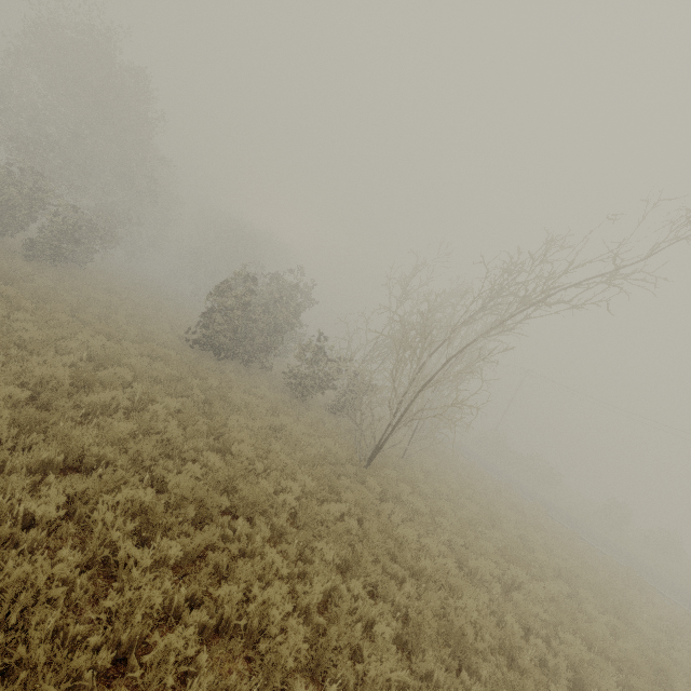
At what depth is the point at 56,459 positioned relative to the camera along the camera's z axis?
555cm

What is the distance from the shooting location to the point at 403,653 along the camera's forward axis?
17.7ft

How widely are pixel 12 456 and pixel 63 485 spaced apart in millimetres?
1052

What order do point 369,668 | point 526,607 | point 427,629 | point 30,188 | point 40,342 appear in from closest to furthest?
point 369,668
point 427,629
point 526,607
point 40,342
point 30,188

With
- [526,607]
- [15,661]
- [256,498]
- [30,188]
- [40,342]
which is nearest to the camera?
[15,661]

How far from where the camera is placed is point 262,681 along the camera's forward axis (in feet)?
13.0

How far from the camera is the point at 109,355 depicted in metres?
10.7

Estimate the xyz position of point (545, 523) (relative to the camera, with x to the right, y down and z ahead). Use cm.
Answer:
(1096, 972, 1891)

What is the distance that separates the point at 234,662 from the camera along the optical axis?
13.7 ft

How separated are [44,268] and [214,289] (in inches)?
394

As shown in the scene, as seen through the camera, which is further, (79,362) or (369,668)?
(79,362)

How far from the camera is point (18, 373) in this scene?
7.65 meters

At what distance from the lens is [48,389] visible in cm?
730

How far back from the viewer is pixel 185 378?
12656 millimetres

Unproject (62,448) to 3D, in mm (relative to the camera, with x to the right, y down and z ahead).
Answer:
(-4742, 1725, 5781)

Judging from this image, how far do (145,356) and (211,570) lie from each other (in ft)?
33.9

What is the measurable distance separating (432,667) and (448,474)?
1521cm

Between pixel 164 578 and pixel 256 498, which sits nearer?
pixel 164 578

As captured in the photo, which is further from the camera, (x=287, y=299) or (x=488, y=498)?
(x=287, y=299)

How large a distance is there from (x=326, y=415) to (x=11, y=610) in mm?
15768

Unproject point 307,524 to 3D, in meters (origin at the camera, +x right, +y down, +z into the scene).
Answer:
(-0.83, 3.88, 7.50)

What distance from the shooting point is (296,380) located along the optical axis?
18.5 metres
